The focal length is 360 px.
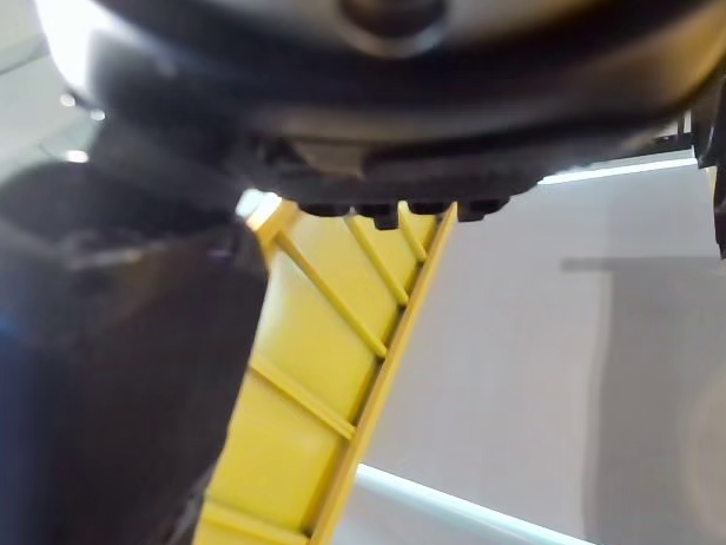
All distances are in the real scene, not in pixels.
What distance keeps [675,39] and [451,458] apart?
0.925m

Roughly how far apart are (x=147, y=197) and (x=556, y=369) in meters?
1.000

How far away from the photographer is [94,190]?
0.189 feet

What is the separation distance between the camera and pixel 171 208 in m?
0.062

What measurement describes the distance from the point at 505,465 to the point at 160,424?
2.978 ft

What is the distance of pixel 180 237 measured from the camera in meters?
0.061

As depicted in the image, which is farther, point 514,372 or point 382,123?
point 514,372

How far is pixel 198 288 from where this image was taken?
0.210 feet

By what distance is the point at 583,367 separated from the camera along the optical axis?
0.868m

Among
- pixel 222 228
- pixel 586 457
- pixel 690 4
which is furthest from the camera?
pixel 586 457

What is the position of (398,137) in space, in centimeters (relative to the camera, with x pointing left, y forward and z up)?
(-0.6, 5.6, 2.1)

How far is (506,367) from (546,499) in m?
0.288

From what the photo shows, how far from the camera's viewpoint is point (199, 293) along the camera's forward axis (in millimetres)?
64

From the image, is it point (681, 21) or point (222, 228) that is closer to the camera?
point (681, 21)

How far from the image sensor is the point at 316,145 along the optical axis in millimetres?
58

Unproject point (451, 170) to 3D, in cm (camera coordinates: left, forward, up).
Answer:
(-1.6, 6.4, 1.8)

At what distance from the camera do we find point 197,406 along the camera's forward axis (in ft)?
0.227

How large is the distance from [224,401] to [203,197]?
42 millimetres

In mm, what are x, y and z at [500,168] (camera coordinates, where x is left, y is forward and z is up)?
(-25, 64, 19)

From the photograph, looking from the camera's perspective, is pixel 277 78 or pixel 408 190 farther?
pixel 408 190

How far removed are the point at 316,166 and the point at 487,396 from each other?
93.9cm

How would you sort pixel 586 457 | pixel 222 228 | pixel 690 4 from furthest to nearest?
pixel 586 457
pixel 222 228
pixel 690 4

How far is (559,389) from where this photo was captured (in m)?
0.853
